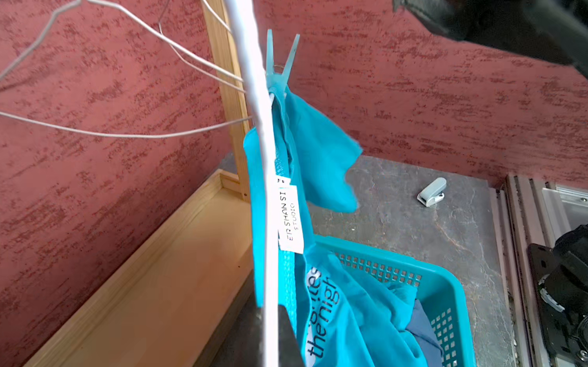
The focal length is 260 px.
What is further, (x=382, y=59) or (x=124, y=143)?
(x=382, y=59)

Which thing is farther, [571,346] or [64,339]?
[571,346]

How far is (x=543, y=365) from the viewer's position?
43.5cm

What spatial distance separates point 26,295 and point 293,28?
2.587 feet

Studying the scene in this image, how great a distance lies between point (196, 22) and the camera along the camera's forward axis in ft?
1.931

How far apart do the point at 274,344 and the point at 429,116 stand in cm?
76.6

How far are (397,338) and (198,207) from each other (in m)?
0.507

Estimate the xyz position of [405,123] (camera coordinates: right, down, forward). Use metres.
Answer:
(0.303, -0.156, 0.754)

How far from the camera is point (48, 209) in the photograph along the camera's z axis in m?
0.400

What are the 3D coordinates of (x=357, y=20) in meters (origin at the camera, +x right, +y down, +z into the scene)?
(0.153, -0.373, 0.643)

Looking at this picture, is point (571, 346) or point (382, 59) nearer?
point (571, 346)

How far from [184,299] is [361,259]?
1.098 feet

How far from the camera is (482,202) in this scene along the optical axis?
2.186 feet

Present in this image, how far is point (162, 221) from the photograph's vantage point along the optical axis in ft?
2.121

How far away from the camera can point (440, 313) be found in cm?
42.1

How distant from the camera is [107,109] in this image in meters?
0.447

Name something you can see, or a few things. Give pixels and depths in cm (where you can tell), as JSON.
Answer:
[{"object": "small grey clip", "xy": [432, 190], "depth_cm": 65.0}, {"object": "teal clothespin", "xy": [278, 81]}]

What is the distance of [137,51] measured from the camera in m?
0.472
